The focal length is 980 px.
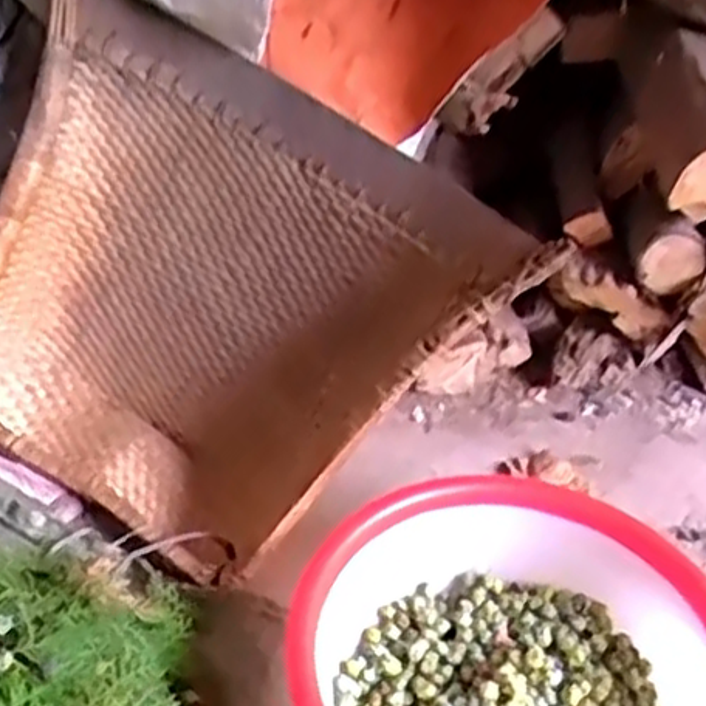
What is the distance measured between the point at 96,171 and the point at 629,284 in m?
0.544

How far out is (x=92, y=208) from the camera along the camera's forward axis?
93.5 centimetres

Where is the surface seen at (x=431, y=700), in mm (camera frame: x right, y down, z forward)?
(63, 280, 773)

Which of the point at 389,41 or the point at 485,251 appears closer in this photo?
the point at 485,251

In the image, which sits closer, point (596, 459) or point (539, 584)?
point (539, 584)

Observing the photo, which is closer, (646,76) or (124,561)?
(124,561)

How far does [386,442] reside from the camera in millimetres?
1025

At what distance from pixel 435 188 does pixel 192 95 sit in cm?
24.2

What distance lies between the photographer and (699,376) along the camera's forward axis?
44.38 inches

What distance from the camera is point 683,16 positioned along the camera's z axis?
1002mm

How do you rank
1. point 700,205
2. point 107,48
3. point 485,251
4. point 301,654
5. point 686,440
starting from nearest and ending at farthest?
point 301,654, point 485,251, point 107,48, point 700,205, point 686,440

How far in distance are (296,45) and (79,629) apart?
20.89 inches

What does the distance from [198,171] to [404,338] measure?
0.828 ft

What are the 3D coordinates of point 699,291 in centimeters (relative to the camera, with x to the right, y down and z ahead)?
(36.1, -6.3, 103.2)

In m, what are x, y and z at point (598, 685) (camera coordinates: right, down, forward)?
(0.202, 0.273, 0.789)

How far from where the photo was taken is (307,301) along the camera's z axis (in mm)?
902

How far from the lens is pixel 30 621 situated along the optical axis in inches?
27.55

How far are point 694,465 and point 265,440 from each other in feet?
1.523

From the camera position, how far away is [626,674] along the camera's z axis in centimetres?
81.1

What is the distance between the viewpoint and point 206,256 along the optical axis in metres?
0.932

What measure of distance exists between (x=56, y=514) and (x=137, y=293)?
226mm

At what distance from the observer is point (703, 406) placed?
1.106m

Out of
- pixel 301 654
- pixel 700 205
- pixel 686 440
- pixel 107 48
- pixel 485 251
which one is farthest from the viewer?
pixel 686 440
